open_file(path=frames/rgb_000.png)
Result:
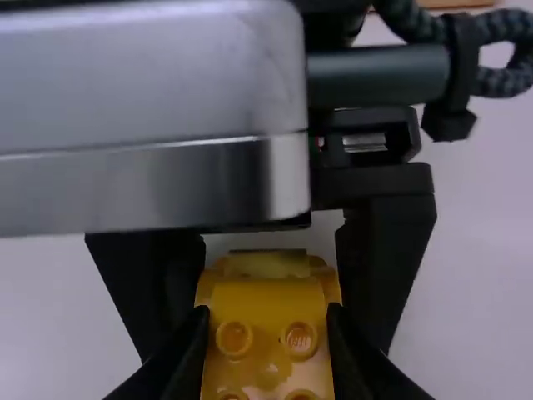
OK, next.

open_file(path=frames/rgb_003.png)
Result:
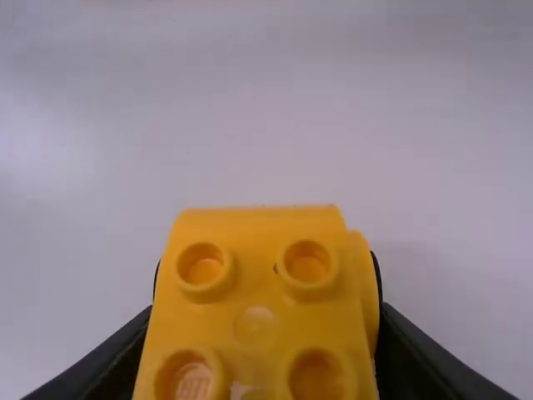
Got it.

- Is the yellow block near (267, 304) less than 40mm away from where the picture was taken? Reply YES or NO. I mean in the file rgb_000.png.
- NO.
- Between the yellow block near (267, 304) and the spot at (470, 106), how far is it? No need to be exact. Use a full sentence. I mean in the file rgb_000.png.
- Measured in 3D, the distance from the spot at (470, 106) to the yellow block near (267, 304) is 218mm.
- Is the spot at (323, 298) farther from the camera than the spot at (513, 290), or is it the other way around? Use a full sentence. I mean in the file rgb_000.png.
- Of the two, the spot at (323, 298) and the spot at (513, 290), the farther is the spot at (513, 290).
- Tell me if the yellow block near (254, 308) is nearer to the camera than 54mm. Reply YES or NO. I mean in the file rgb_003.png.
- NO.
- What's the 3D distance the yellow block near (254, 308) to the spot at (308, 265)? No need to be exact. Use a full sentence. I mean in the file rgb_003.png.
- The 3D distance between the yellow block near (254, 308) and the spot at (308, 265) comes to 15mm.
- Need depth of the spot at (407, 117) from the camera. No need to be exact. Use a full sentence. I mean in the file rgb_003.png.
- The spot at (407, 117) appears at a camera distance of 155mm.
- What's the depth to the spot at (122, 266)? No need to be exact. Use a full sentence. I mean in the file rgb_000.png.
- The picture puts the spot at (122, 266) at a depth of 92mm.
